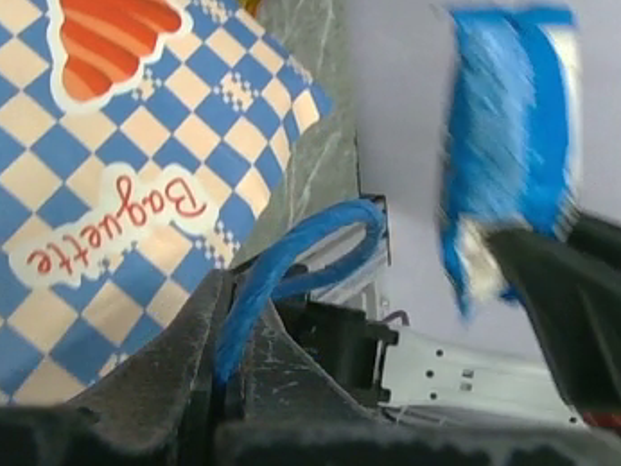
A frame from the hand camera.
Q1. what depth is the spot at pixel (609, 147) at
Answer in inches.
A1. about 28.5 inches

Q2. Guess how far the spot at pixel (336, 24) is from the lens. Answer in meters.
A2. about 0.756 meters

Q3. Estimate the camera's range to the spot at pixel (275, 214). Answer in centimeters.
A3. about 69.8 centimeters

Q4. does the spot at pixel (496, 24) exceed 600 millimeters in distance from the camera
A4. no

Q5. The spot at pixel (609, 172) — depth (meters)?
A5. about 0.732 meters

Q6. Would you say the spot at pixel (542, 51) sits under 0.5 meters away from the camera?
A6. yes

